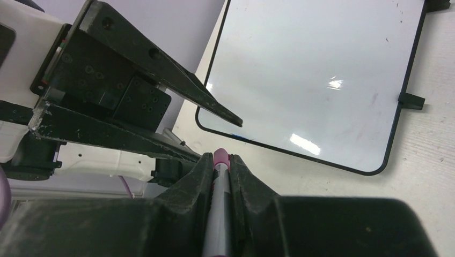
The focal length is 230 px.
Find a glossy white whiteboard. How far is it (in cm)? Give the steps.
Location: (307, 75)
Edges: (218, 41), (402, 89)
Apparent size = √((402 - 218)² + (89 - 41)²) = 190 px
Actual size ≈ 29.1 cm
Distance from the camera = focal length × actual size / apparent size = 230 × 29.1 / 190 = 35.2 cm
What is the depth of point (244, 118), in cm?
38.3
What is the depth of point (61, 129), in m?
0.141
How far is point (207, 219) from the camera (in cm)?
8.0
